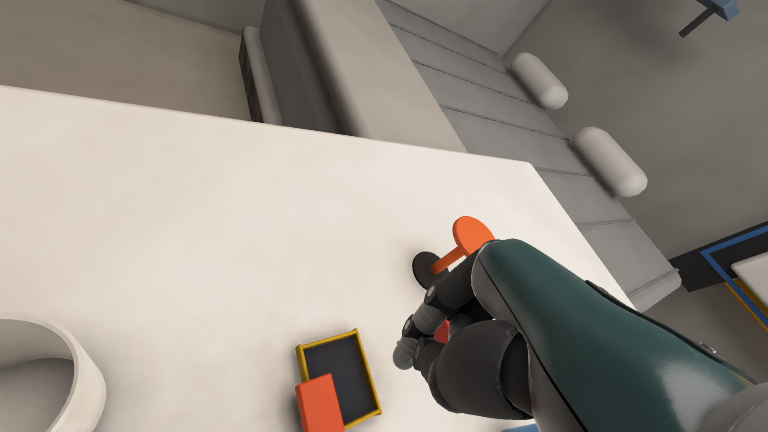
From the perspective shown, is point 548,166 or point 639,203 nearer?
point 548,166

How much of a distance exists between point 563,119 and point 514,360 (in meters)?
2.909

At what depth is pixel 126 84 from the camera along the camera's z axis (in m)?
1.339

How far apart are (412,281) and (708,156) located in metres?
2.397

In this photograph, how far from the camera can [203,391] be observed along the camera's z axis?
10.56 inches

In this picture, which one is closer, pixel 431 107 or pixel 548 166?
pixel 431 107

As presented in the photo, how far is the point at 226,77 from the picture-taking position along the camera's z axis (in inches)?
65.93

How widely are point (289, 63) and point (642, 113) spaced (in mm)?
2327

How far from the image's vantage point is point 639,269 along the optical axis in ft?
4.035

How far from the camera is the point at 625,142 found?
2134mm

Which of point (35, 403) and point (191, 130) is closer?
point (35, 403)

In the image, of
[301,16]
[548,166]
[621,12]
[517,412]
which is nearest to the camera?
[517,412]

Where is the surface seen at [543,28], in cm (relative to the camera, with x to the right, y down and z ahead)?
(137.8, -162.0, 257.4)

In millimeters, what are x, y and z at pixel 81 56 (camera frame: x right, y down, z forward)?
(-1328, -700, 1308)

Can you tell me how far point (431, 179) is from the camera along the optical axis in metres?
0.637

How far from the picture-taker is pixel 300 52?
1.125m

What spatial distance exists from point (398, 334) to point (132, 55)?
1.874 metres

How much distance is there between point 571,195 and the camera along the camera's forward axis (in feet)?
4.351

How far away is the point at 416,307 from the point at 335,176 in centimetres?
24.7

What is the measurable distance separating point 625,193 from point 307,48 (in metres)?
1.681

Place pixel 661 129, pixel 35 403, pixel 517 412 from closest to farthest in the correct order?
pixel 517 412 < pixel 35 403 < pixel 661 129

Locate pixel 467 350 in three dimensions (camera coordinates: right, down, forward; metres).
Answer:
(0.027, 0.043, 0.096)

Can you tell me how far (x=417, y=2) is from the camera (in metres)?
2.171
